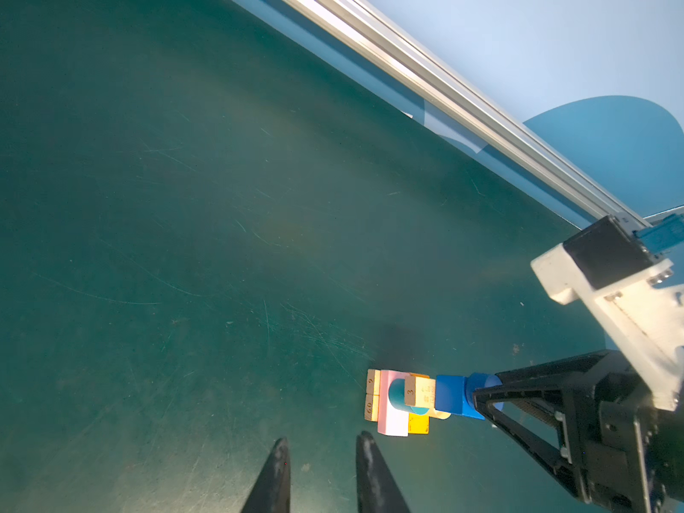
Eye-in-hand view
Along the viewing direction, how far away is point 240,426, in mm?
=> Approximately 242 millimeters
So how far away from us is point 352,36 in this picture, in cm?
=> Approximately 33.0 centimeters
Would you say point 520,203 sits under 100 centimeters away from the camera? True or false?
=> True
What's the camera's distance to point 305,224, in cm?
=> Approximately 32.8 centimeters
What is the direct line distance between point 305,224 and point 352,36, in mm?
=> Approximately 197 millimeters
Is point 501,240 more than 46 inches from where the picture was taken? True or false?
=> False
